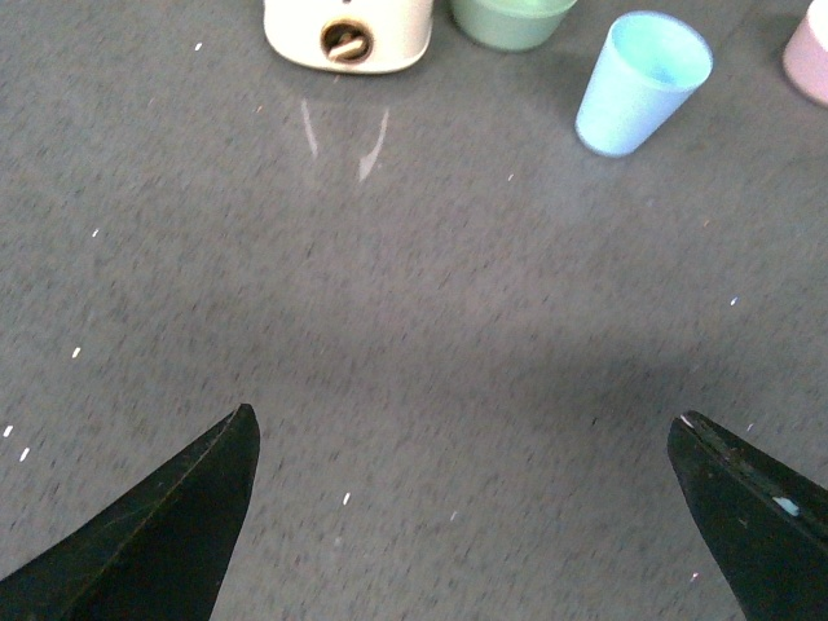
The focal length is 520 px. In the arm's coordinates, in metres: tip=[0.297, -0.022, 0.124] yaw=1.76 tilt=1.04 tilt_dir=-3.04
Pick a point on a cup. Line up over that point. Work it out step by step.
Cup: pixel (653, 64)
Spot straight below the gripper: (365, 537)
Offset right in the image: about 0.194 m
Offset up in the image: about 0.333 m
Image right, in the arm's axes = (cos(yaw), sin(yaw)) = (cos(1.76), sin(1.76)) = (-0.188, 0.982)
Image up, in the arm's axes = (-sin(yaw), cos(yaw)) = (-0.982, -0.188)
Move = offset right * image right + offset up * image up = 0.194 * (-0.188, 0.982) + 0.333 * (-0.982, -0.188) = (-0.363, 0.128) m
New position = tip + move = (0.297, -0.022) + (-0.363, 0.128) = (-0.066, 0.106) m
Distance to move = sqrt((-0.363)^2 + 0.128^2) = 0.385 m
Lined up before moving (within 0.02 m)? 0.385 >= 0.02, so no
